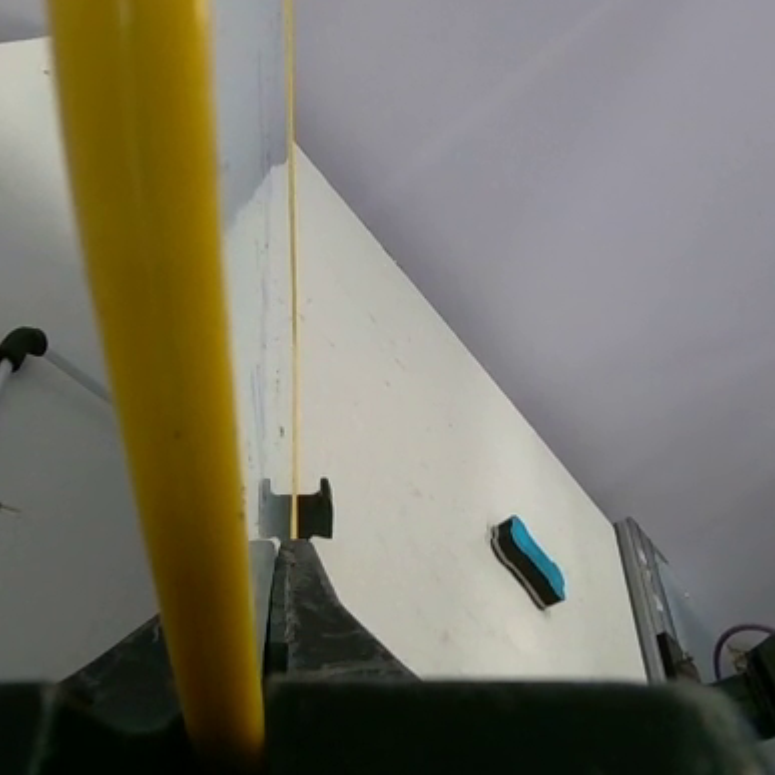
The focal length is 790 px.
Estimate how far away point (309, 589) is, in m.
0.113
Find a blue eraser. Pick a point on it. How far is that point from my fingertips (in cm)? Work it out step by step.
Where the fingertips would meet: pixel (268, 554), depth ≈ 14.9 cm
Blue eraser: pixel (515, 547), depth ≈ 59.1 cm
Ahead = object depth - fingertip depth = 59.1 - 14.9 = 44.2 cm
Right of the fingertips ≈ 17.0 cm
Down from the fingertips ≈ 4.5 cm
Total distance = sqrt(ahead^2 + right^2 + down^2) = sqrt(44.2^2 + 17.0^2 + 4.5^2) = 47.6 cm
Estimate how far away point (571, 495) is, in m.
0.848
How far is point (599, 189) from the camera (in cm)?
77.7
